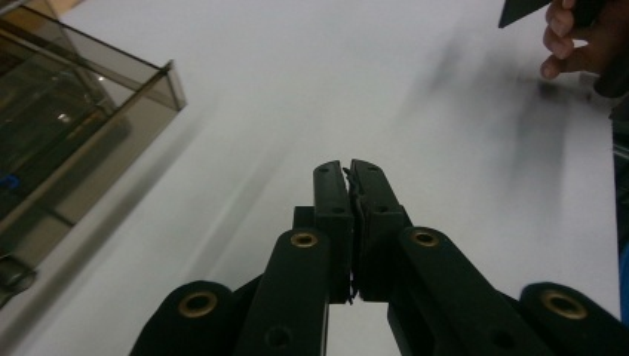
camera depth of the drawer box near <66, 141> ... 195 millimeters
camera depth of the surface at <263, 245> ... 206 millimeters
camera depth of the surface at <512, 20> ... 230 millimeters
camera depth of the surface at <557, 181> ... 250 millimeters
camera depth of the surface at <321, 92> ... 277 millimeters
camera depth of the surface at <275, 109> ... 264 millimeters
